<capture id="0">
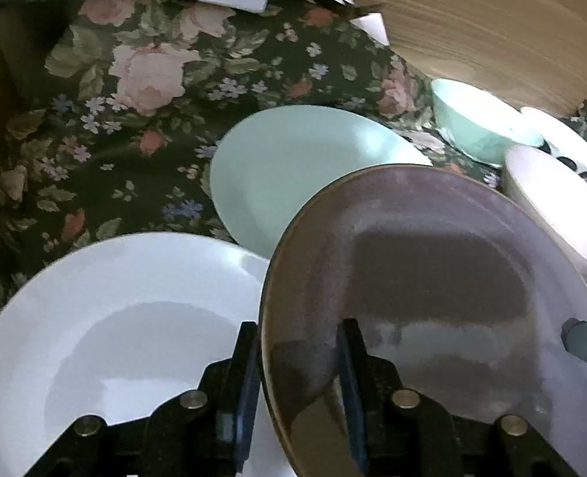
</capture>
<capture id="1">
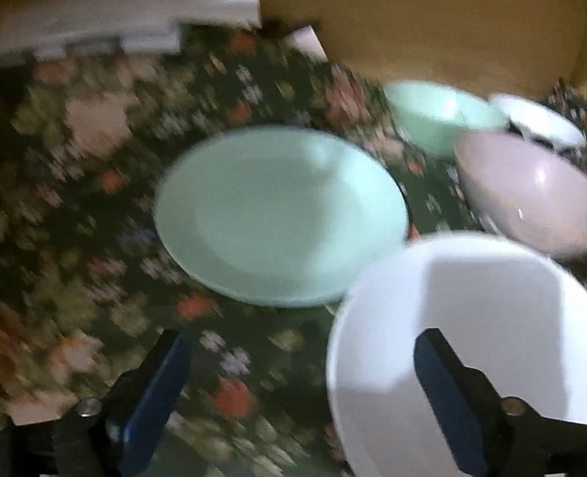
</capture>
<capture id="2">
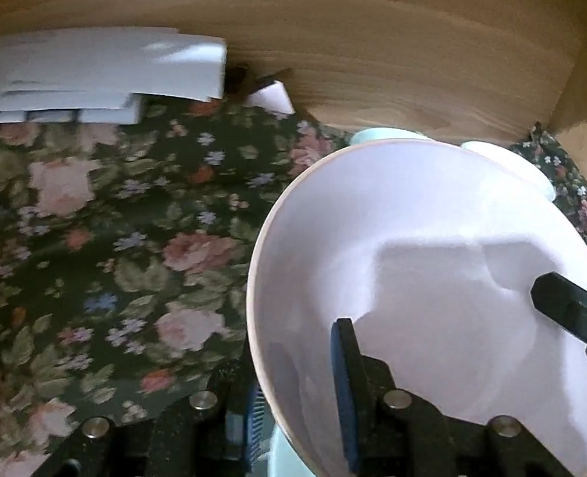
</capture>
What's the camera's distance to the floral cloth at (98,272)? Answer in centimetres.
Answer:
25.6
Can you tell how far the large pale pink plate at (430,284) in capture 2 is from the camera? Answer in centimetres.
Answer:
16.0
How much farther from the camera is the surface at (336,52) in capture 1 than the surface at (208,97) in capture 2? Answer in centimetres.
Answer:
16.3
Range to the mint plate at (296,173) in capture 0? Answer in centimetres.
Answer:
26.9
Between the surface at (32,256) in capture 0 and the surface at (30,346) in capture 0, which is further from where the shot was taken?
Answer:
surface at (32,256) in capture 0
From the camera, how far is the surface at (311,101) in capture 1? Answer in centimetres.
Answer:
31.5
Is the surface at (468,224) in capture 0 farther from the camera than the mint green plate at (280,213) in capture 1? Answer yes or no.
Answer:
No
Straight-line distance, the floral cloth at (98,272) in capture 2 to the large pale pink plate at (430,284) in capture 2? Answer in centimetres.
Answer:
24.1
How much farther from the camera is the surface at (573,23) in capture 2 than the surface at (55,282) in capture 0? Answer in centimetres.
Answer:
16.0
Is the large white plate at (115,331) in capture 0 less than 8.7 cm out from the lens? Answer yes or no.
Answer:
No
